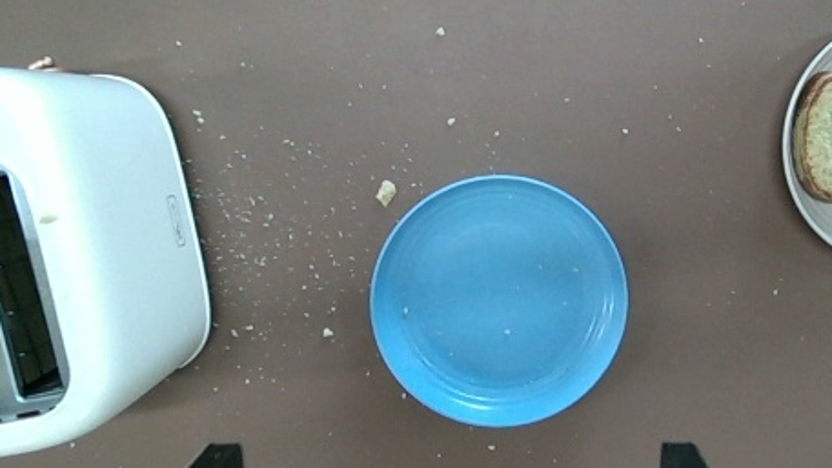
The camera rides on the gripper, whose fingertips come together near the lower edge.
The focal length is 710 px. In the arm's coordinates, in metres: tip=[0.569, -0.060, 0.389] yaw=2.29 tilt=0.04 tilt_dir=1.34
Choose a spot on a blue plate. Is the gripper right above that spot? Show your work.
Blue plate: pixel (499, 283)
Spot straight below the gripper: (474, 211)
Error right in the picture ≈ 0.019 m
Error up in the picture ≈ -0.058 m
Picture right, in the arm's axes = (cos(yaw), sin(yaw)) = (cos(2.29), sin(2.29)) = (-0.659, 0.752)
Picture up, in the arm's axes = (-sin(yaw), cos(yaw)) = (-0.752, -0.659)
Move = error right × picture right + error up × picture up = 0.019 × (-0.659, 0.752) + (-0.058) × (-0.752, -0.659) = (0.031, 0.053) m
Goal = tip + move = (0.569, -0.060) + (0.031, 0.053) = (0.600, -0.007) m
Length of the move = √(0.031² + 0.053²) = 0.061 m
Lined up (within 0.02 m)? 0.061 ≥ 0.02, so no
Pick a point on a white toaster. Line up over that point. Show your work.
White toaster: pixel (50, 179)
Spot straight below the gripper: (474, 211)
Error right in the picture ≈ -0.231 m
Error up in the picture ≈ 0.046 m
Picture right, in the arm's axes = (cos(yaw), sin(yaw)) = (cos(2.29), sin(2.29)) = (-0.659, 0.752)
Picture up, in the arm's axes = (-sin(yaw), cos(yaw)) = (-0.752, -0.659)
Move = error right × picture right + error up × picture up = -0.231 × (-0.659, 0.752) + 0.046 × (-0.752, -0.659) = (0.118, -0.204) m
Goal = tip + move = (0.569, -0.060) + (0.118, -0.204) = (0.687, -0.264) m
Length of the move = √(0.118² + (-0.204)²) = 0.236 m
Lined up before moving (within 0.02 m)? 0.236 ≥ 0.02, so no
